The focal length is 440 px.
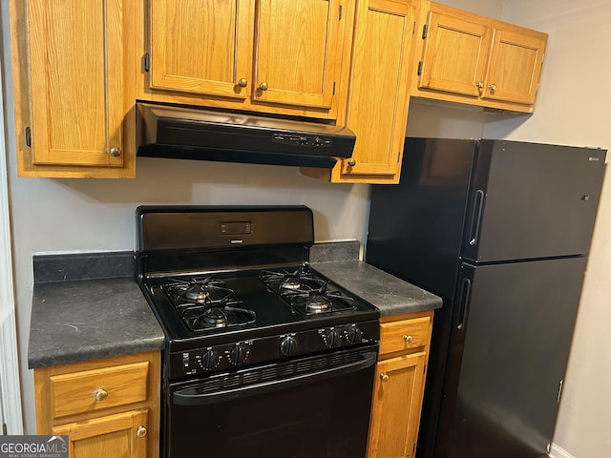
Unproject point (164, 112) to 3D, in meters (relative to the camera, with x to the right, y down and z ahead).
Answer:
(-0.46, -0.38, 1.42)

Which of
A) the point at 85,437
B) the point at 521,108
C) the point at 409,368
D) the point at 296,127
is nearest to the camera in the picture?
the point at 85,437

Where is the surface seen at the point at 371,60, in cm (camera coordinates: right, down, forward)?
(28, -71, 187)

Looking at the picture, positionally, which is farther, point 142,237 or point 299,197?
point 299,197

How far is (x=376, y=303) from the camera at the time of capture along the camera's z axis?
1.81 metres

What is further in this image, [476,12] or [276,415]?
[476,12]

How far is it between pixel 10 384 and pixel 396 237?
1.79 meters

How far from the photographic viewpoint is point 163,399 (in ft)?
4.66

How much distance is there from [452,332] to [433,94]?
1.11 meters

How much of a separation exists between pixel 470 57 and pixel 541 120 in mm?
594

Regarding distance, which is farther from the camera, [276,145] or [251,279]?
[251,279]

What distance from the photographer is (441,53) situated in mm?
2043

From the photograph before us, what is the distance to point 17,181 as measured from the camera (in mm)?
1660

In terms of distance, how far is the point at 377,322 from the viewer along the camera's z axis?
174 cm

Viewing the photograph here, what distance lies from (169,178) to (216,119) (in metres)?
0.54

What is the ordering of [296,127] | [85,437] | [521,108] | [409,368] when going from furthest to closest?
[521,108] > [409,368] > [296,127] > [85,437]

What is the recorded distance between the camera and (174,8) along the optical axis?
148cm

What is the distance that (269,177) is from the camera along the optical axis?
2.12 meters

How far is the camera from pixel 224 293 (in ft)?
5.89

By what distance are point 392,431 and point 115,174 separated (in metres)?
1.58

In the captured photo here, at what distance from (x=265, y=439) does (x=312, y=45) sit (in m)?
1.49

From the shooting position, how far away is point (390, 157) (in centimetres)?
202

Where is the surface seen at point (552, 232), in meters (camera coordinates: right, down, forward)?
(1.11, 0.02, 1.99)
